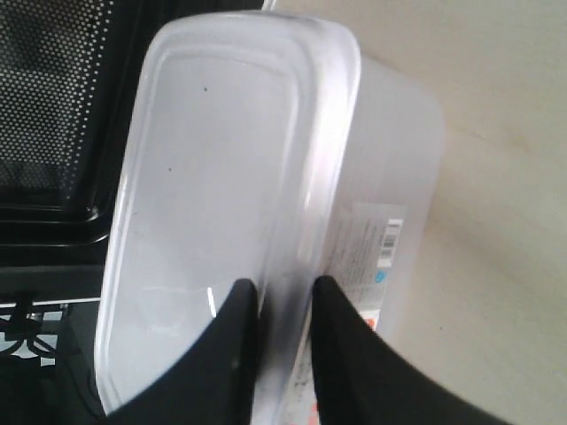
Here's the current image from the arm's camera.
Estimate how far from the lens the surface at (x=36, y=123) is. 22 cm.
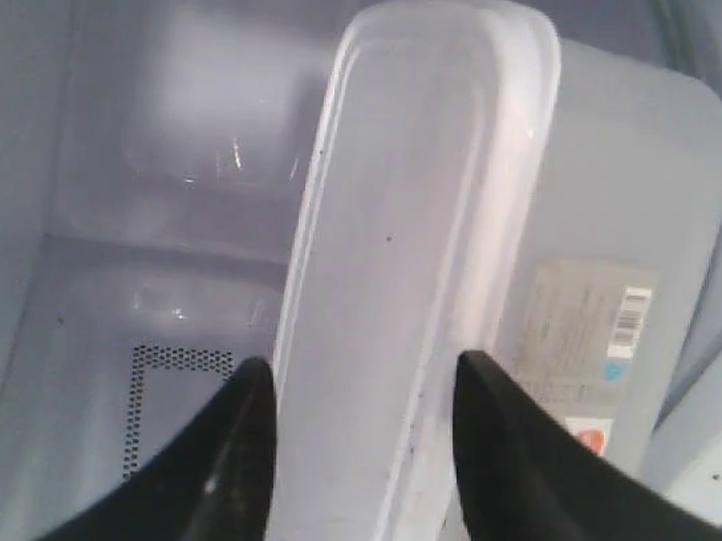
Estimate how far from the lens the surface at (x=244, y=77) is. 37 cm.
